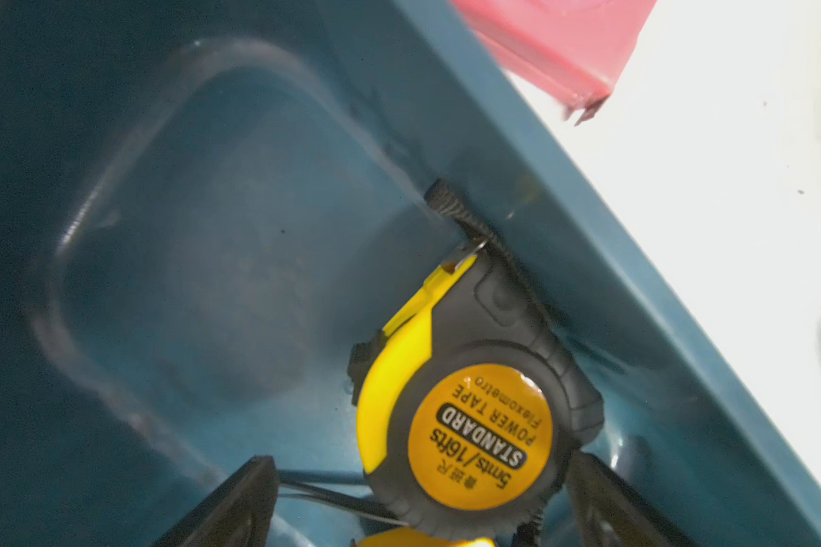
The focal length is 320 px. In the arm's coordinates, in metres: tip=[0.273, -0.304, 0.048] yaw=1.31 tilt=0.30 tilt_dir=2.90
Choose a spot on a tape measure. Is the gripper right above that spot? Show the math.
Tape measure: at (478, 403)
Going straight down, the gripper lands at: (399, 457)
Offset right in the image ≈ 0.020 m
Offset up in the image ≈ 0.021 m
Image right, in the arm's axes = (cos(yaw), sin(yaw)) = (cos(1.31), sin(1.31)) = (0.258, 0.966)
Image up, in the arm's axes = (-sin(yaw), cos(yaw)) = (-0.966, 0.258)
Move = offset right × image right + offset up × image up = 0.020 × (0.258, 0.966) + 0.021 × (-0.966, 0.258) = (-0.015, 0.025) m
New position = tip + move = (0.273, -0.304) + (-0.015, 0.025) = (0.258, -0.279) m
Length of the move = √((-0.015)² + 0.025²) = 0.029 m
Lined up (within 0.02 m)? 0.029 ≥ 0.02, so no
